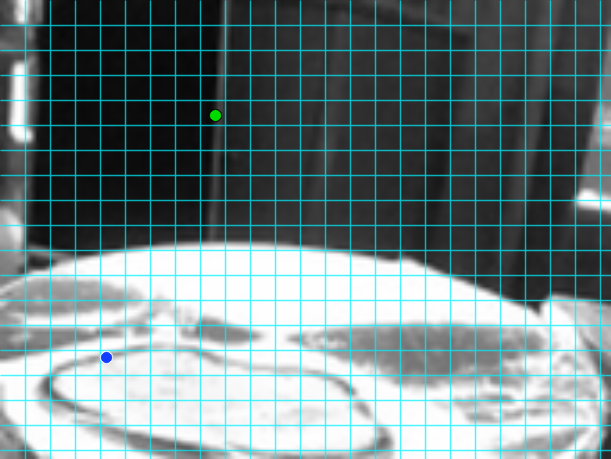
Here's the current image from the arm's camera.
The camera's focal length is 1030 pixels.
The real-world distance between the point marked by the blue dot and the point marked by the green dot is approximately 1.27 m.
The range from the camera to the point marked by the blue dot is 0.09 m.
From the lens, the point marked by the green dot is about 1.35 m away.
